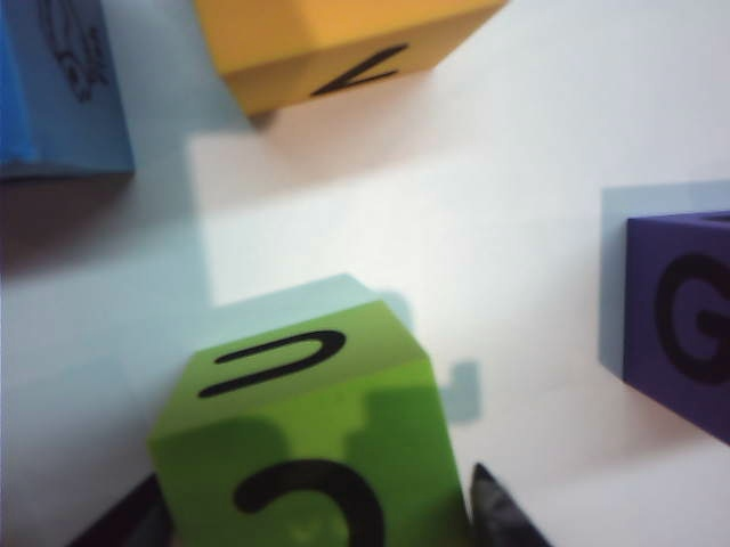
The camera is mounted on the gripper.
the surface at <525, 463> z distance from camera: 6.2 in.
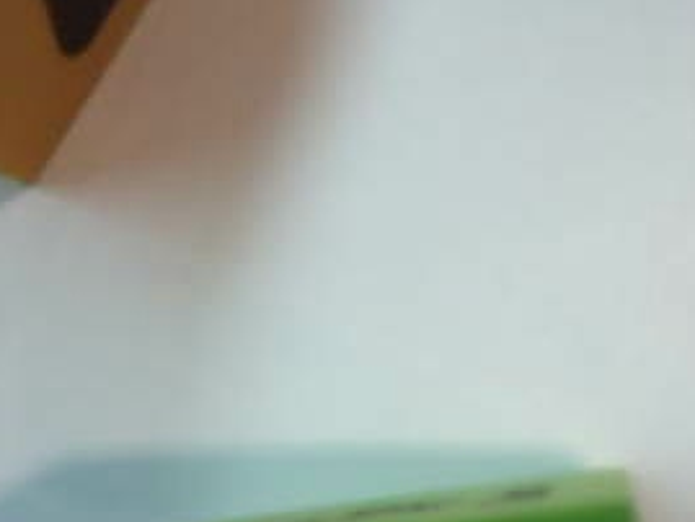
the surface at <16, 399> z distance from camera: 5.9 in.
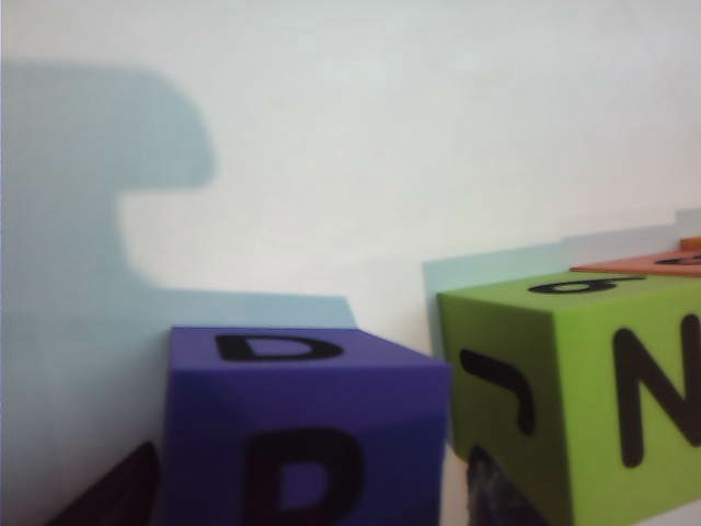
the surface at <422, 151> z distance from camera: 5.8 in.
